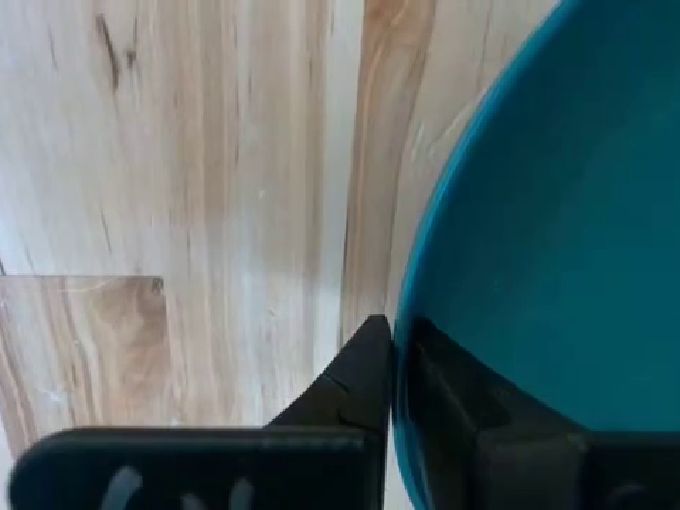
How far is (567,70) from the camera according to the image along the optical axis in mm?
94

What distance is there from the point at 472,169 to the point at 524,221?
0.021 m

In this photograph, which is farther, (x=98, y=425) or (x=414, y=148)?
(x=98, y=425)

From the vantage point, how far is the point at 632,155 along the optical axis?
0.106 meters

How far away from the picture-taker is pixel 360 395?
0.067m

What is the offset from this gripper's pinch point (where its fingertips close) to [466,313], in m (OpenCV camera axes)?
(0.016, -0.006, 0.003)

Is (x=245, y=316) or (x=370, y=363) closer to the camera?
(x=370, y=363)

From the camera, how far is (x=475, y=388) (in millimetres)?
69

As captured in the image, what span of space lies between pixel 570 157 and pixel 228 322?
9.5 centimetres

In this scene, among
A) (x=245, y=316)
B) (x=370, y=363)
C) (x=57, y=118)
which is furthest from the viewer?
(x=245, y=316)

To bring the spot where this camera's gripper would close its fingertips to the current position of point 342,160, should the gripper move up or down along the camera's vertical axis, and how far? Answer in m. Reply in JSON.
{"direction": "up", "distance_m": 0.043}

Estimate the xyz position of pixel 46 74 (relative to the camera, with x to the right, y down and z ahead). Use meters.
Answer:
(-0.061, -0.037, 0.097)

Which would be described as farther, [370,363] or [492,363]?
[492,363]

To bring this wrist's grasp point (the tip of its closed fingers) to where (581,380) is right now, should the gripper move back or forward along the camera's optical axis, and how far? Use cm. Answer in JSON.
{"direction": "forward", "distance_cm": 2.0}

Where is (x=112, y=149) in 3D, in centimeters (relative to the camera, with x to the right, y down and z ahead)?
(-5.0, -2.3, 10.4)

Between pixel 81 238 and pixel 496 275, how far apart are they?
0.100 metres

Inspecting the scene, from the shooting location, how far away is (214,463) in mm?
36

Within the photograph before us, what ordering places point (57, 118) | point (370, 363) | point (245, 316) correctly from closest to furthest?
point (370, 363)
point (57, 118)
point (245, 316)

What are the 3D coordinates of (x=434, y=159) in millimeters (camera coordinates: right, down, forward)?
(24, -24, 113)

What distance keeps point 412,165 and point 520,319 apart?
0.049 m

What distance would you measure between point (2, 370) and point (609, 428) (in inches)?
6.81

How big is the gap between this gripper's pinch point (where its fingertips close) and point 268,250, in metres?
0.040

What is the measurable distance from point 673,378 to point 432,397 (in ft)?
0.349

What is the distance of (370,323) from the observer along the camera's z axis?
10.1cm

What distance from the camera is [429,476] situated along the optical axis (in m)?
0.079

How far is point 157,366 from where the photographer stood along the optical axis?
0.127m

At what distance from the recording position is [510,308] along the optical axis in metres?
0.115
